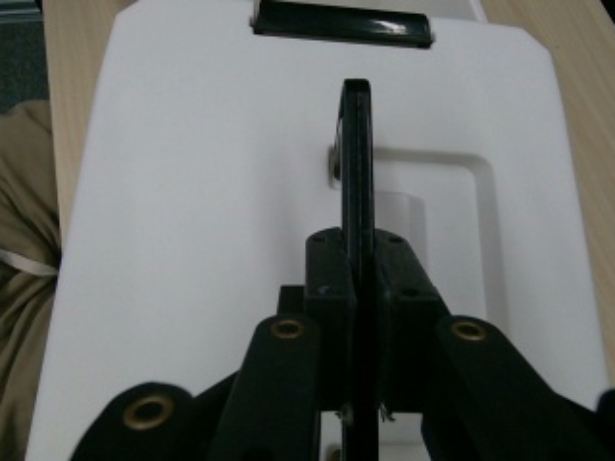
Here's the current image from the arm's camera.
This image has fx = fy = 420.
[request] Depth comparison between the black latch at (341, 22) and the spot at pixel (73, 70): which is farther?
(1) the spot at pixel (73, 70)
(2) the black latch at (341, 22)
[reply] 1
[request] What's farther from the viewpoint: the spot at pixel (362, 191) or the spot at pixel (323, 73)?
(1) the spot at pixel (323, 73)
(2) the spot at pixel (362, 191)
[reply] 1
[request] Camera-wise, the spot at pixel (81, 83) or the spot at pixel (196, 185), which is closer?
(1) the spot at pixel (196, 185)
(2) the spot at pixel (81, 83)
[reply] 1
[request] What's the camera's distance to the spot at pixel (416, 112)?
(1) 2.8 in
(2) 11.7 in
(3) 5.7 in
[reply] 3
[request] Could you estimate how far the spot at pixel (335, 344) is from the camera?
(1) 6.2 in
(2) 3.0 in
[reply] 2
